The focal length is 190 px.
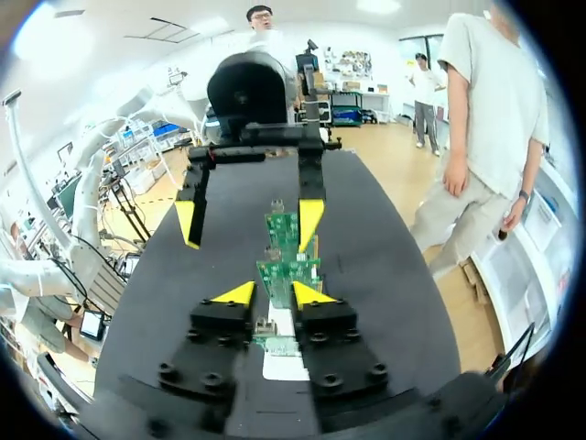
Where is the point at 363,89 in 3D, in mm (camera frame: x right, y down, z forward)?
(1793, -2792, 3368)

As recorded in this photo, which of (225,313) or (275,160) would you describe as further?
(275,160)

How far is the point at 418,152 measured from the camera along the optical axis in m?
2.335

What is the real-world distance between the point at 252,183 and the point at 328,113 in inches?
124.63

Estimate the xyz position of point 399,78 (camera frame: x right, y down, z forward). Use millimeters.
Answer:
(2734, -3185, 3034)

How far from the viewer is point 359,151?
248.5 cm

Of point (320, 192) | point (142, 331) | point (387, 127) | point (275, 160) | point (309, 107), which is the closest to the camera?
point (320, 192)

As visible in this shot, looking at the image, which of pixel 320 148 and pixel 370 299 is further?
pixel 370 299

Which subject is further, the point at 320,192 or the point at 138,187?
the point at 138,187

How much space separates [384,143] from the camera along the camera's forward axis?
265.6 centimetres

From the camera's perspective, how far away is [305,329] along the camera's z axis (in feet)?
0.231

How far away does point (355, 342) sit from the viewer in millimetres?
60

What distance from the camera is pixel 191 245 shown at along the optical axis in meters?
0.154

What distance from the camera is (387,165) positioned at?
2.106m

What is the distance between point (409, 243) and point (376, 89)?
4561 millimetres

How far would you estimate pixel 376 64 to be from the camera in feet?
9.578

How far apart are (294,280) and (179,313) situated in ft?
0.827

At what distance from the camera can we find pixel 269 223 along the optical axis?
0.255m

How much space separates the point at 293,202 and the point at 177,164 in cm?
325.3

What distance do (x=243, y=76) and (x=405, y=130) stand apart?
4.314 meters

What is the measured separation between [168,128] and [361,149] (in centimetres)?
390.8

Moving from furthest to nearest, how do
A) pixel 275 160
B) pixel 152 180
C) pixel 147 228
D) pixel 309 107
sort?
pixel 152 180
pixel 309 107
pixel 147 228
pixel 275 160

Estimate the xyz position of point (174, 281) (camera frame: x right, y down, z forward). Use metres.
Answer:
(-0.233, 0.145, 0.355)
